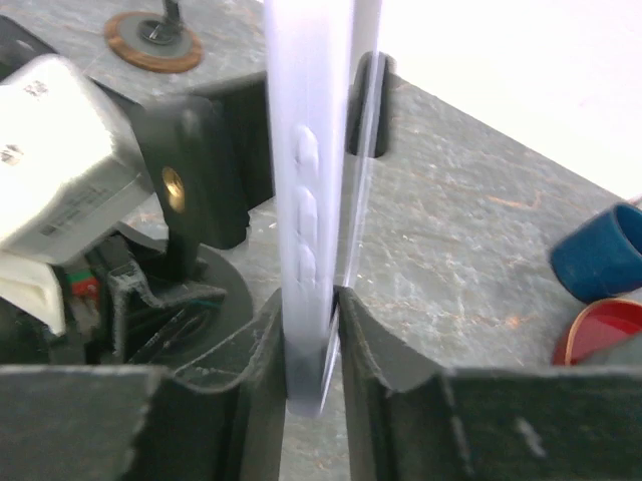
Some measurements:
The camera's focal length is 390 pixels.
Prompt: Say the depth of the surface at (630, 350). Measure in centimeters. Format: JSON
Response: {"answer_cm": 32}

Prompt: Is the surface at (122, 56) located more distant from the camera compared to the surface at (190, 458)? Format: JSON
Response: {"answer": true}

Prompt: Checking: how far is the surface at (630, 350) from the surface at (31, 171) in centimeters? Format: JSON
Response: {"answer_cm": 41}

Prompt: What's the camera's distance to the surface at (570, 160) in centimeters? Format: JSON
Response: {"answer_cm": 64}

